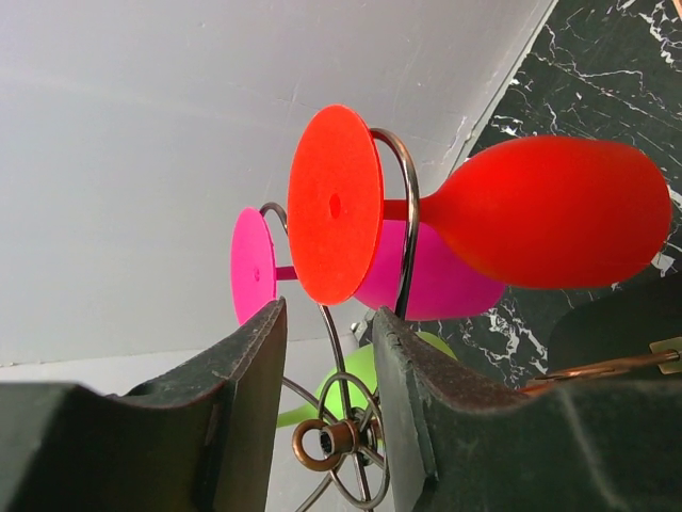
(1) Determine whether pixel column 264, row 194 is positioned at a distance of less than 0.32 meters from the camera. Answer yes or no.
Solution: no
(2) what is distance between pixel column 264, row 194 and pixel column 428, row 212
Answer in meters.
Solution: They're about 0.371 meters apart.
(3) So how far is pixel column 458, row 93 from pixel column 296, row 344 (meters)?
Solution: About 0.479 meters.
